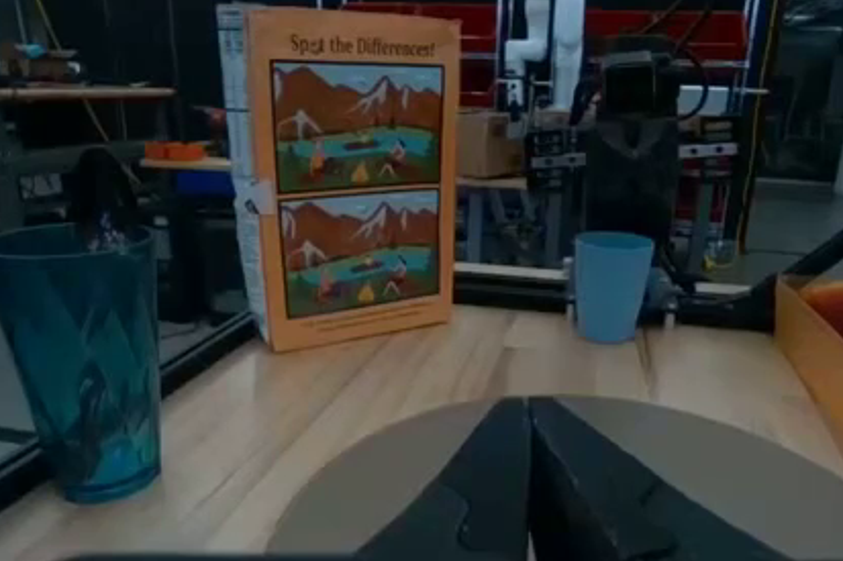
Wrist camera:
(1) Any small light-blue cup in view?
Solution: yes
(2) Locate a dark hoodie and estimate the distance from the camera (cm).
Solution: I don't see the dark hoodie anywhere in the frame.
